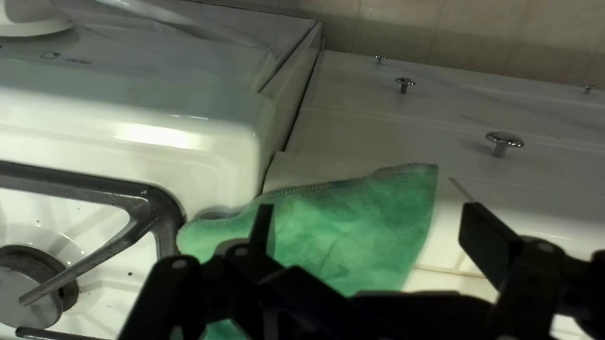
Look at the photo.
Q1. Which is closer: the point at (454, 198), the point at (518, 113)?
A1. the point at (454, 198)

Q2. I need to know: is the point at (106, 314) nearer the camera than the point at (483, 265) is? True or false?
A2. false

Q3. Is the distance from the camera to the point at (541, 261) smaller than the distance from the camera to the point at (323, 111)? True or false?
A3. true

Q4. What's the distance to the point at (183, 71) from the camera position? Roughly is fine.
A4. 226mm

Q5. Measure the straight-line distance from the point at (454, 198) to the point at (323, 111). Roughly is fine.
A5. 209mm

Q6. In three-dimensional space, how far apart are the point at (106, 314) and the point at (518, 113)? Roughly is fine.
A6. 562mm

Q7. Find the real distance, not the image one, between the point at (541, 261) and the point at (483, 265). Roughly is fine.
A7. 35mm

